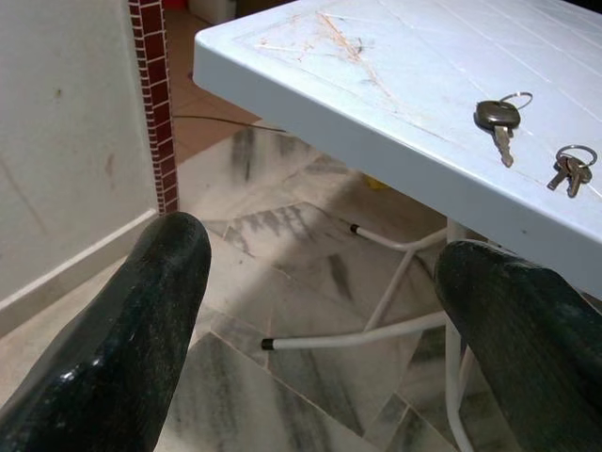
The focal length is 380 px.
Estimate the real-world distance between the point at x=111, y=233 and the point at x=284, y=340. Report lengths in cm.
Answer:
50.2 cm.
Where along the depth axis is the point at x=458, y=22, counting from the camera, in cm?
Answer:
52.7 cm.
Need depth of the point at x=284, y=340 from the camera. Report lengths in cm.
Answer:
89.6 cm.
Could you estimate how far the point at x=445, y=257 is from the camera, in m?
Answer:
0.104 m.
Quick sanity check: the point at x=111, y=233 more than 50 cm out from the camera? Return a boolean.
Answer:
True
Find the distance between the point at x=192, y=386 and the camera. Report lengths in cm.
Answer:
83.8 cm.
